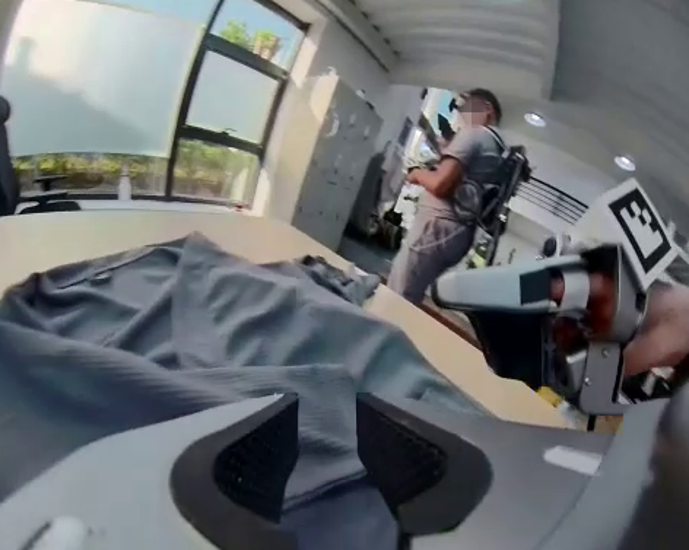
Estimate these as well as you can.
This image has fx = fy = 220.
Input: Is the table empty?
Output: No, there is a grey garment on it.
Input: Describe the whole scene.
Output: A crumpled grey garment lies on a light-coloured table in front of black gripper jaws. Another device with a black-and-white square marker is on the right, and a person wearing a backpack-like rig stands behind it. Large windows and grey cabinets are in the background.
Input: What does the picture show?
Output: A gripper is held over a grey garment on a table, with a person standing in the background.
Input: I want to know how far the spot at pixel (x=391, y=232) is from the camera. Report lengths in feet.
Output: 11.7ft from the camera.
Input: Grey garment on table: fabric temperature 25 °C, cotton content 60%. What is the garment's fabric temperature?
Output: 25 °C
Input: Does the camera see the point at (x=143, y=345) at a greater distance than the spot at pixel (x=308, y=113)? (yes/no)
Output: No.
